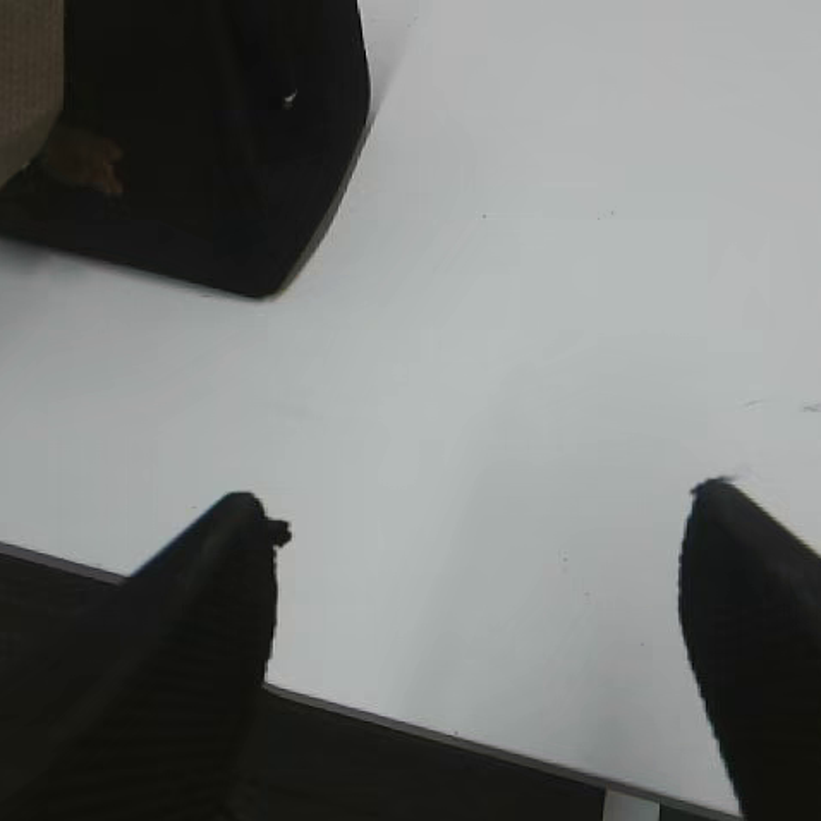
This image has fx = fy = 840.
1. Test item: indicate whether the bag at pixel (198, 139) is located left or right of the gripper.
left
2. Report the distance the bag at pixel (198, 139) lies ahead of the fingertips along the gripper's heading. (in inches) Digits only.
10.7
